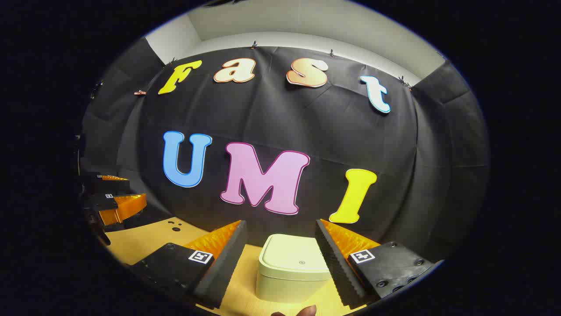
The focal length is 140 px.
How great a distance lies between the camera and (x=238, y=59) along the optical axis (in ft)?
1.843

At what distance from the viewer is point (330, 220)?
1.804ft

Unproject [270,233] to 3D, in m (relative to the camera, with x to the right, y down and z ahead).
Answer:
(-0.048, 0.377, 0.591)

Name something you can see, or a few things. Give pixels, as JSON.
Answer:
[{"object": "closed garbage bin", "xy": [292, 267]}]

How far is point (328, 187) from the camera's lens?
543mm

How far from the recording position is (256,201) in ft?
1.848

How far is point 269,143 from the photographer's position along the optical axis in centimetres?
54.6

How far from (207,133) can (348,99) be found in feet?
2.155

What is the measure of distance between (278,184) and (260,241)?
0.368 m

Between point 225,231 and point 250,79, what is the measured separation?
2.264 feet

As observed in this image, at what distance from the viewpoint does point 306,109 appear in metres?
0.539

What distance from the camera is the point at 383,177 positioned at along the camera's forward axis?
525 millimetres

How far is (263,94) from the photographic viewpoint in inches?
21.46

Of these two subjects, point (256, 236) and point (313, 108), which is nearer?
point (313, 108)

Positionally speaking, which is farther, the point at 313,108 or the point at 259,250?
the point at 259,250

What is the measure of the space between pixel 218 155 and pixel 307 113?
0.423 m

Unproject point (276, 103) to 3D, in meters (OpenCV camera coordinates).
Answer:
(-0.019, -0.281, 0.544)
